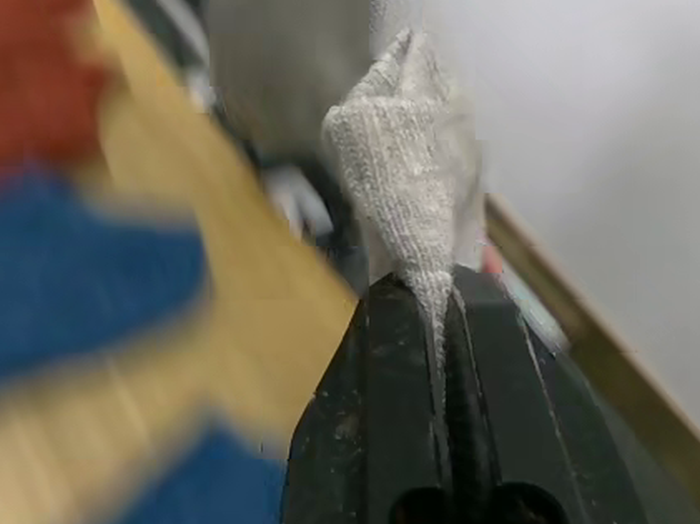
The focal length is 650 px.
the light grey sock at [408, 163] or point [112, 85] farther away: point [112, 85]
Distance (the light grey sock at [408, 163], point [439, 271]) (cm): 1.8
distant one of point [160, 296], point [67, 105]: point [67, 105]
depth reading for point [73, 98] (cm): 30.4
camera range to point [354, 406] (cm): 6.9
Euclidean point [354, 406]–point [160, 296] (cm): 20.1
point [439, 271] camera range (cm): 8.7
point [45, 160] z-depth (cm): 28.1
